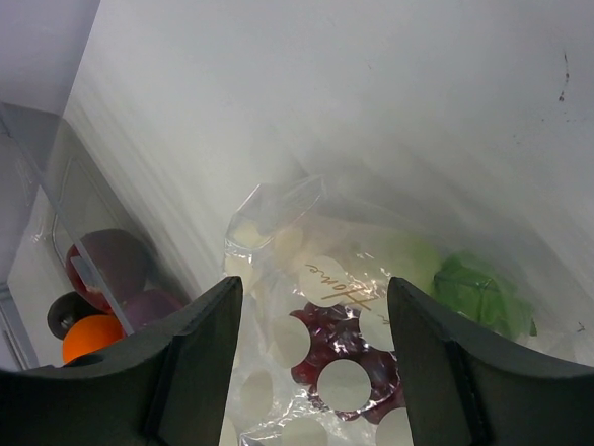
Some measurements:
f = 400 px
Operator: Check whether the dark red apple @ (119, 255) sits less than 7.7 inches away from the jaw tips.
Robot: no
